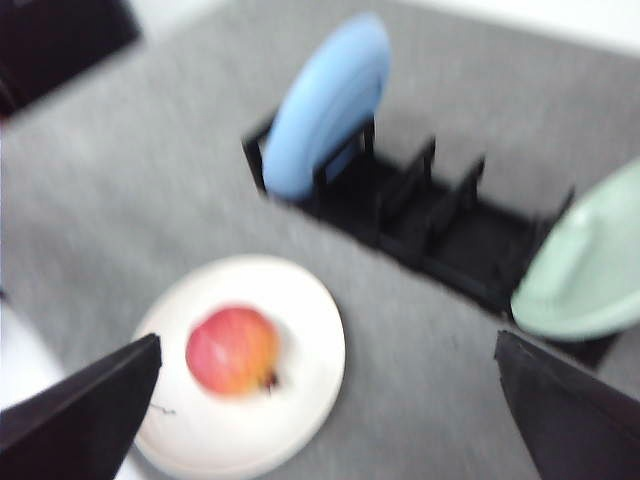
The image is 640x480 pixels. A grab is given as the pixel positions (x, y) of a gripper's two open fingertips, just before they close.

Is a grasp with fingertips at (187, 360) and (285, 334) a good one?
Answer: Yes

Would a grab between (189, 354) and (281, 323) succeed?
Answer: Yes

